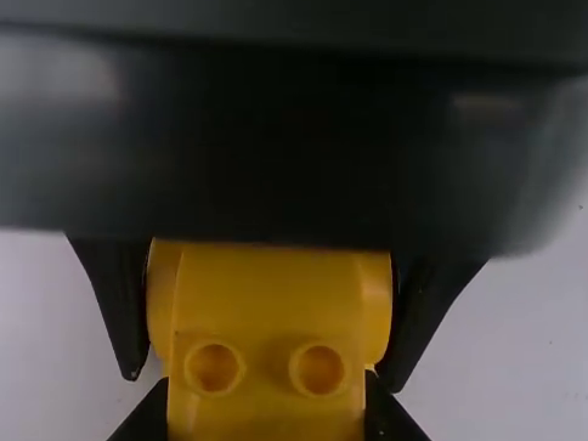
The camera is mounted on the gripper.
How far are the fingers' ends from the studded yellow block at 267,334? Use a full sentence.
The studded yellow block at 267,334 is located 0.024m from the end effector's fingertips.
